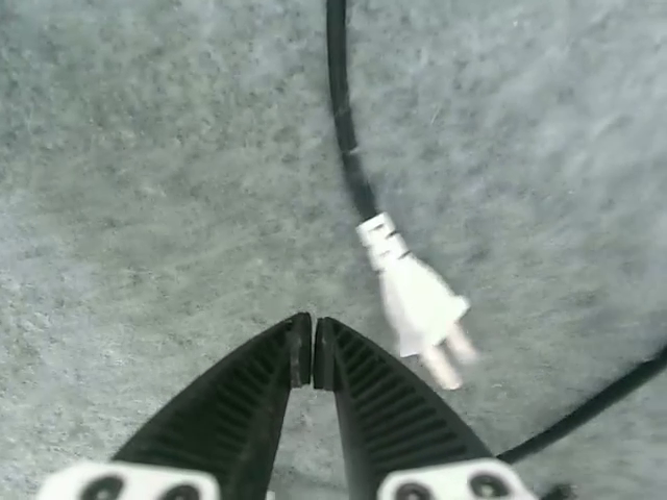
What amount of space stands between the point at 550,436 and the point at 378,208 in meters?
0.12

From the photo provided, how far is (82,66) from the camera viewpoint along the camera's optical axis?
12.9cm

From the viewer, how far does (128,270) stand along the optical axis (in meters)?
0.15

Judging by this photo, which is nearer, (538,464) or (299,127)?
(299,127)

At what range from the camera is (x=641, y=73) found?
12.5 cm

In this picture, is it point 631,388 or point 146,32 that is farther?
point 631,388

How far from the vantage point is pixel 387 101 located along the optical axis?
0.422ft

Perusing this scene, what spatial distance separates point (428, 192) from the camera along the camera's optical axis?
14.0cm

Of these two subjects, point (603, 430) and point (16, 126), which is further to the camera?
point (603, 430)

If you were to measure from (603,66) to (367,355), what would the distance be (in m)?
0.10

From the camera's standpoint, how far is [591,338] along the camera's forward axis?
0.539ft

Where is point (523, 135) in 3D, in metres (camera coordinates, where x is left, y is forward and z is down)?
(-0.054, 0.132, -0.030)

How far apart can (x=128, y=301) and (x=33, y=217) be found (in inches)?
1.54

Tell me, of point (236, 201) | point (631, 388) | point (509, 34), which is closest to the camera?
point (509, 34)

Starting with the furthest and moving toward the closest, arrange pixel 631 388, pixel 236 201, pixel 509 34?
pixel 631 388, pixel 236 201, pixel 509 34

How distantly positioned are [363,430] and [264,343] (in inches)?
1.34

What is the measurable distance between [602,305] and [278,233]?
110 millimetres

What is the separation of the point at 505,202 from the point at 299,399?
0.336 feet

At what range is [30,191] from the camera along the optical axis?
0.476 feet

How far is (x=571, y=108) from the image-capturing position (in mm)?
129

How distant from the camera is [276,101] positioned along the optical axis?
0.13m

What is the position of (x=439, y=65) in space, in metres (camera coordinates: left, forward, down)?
(-0.029, 0.124, -0.047)

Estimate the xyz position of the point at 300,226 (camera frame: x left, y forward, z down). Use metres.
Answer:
(0.009, 0.146, -0.006)
